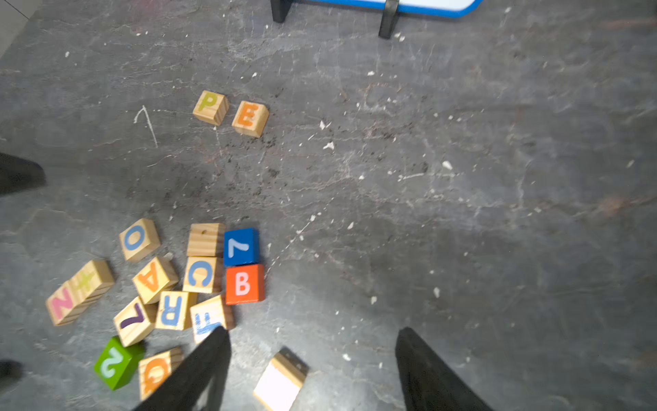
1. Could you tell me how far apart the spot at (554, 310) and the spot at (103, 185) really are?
approx 0.457 m
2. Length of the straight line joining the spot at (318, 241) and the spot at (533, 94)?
That's roughly 0.236 m.
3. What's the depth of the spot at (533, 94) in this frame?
0.212 m, roughly.
